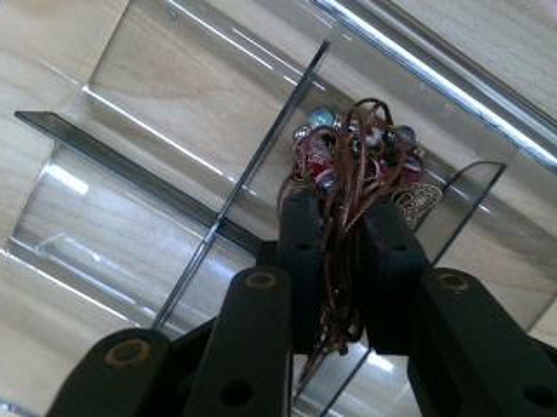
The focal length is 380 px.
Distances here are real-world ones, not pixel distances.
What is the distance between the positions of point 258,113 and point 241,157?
0.015 m

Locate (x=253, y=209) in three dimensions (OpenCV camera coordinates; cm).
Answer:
(-0.8, 0.0, 13.1)

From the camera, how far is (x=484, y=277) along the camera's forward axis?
132 mm

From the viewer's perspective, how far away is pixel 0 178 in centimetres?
13.4

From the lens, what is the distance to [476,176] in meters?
0.124

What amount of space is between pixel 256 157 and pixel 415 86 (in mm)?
56

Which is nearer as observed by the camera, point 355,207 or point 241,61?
point 355,207

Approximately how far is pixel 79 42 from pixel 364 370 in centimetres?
15.1

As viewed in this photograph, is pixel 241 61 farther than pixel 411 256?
Yes

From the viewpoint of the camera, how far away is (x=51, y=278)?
0.141 metres

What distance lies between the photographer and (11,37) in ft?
0.407

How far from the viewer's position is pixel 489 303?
0.063 metres

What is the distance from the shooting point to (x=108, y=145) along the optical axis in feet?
0.421

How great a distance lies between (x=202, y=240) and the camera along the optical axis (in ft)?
0.442

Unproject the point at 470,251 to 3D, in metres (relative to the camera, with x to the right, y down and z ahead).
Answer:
(0.068, 0.015, 0.130)

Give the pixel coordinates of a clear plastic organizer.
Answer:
(152, 113)

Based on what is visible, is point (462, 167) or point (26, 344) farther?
point (26, 344)
